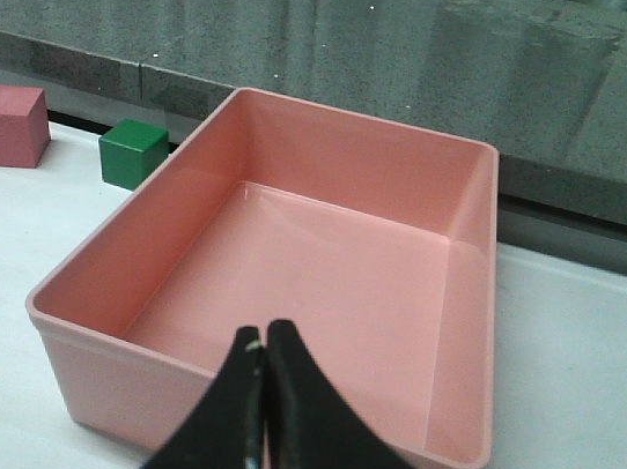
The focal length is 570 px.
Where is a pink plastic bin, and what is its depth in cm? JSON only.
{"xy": [346, 224], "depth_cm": 54.3}
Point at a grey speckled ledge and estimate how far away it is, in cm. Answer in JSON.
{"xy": [170, 28], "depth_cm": 64.9}
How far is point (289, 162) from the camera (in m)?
0.557
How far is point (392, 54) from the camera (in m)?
0.673
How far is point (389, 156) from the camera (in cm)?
52.1
